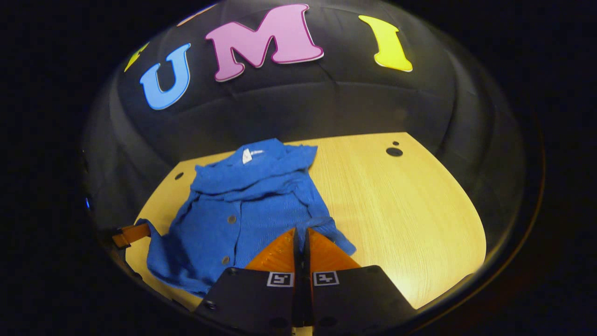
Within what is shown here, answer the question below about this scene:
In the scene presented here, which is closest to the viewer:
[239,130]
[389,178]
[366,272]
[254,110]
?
[366,272]

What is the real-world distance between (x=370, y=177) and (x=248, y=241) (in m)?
0.301

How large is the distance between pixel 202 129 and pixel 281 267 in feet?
2.099

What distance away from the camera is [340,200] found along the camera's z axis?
287mm

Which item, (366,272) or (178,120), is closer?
(366,272)

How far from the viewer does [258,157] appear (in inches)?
20.15

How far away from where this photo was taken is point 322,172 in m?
0.368

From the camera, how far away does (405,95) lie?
0.362 meters

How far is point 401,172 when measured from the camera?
0.311 meters

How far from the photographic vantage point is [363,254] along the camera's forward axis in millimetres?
183

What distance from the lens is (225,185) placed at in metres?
0.333

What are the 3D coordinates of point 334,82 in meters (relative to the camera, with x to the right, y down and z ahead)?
(0.104, -0.309, 0.371)

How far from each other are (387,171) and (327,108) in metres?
0.292

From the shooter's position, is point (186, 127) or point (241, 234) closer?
point (241, 234)

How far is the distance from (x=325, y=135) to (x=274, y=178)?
312 millimetres

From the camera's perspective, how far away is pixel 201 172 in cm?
41.7

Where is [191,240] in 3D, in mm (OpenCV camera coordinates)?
(-238, 171, 229)

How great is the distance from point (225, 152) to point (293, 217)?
1.670 feet

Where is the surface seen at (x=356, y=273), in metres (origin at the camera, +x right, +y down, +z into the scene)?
(0.032, 0.066, 0.062)

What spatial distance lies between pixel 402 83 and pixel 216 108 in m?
0.669

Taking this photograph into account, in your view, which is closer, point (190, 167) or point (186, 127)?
point (186, 127)

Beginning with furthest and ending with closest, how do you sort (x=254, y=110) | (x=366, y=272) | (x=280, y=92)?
1. (x=254, y=110)
2. (x=280, y=92)
3. (x=366, y=272)

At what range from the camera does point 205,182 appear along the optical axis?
0.370 metres
